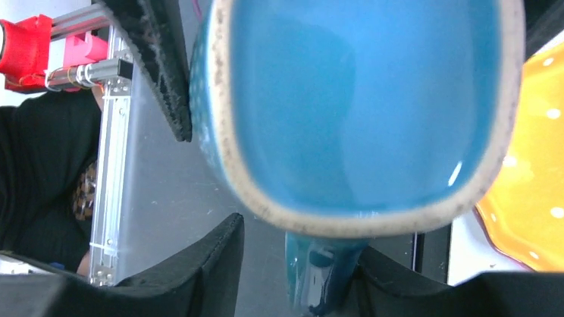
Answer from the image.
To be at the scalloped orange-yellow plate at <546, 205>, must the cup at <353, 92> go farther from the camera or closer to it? Farther.
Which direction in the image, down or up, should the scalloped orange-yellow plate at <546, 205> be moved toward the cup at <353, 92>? Up.
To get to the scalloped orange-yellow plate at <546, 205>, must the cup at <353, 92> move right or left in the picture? Right.
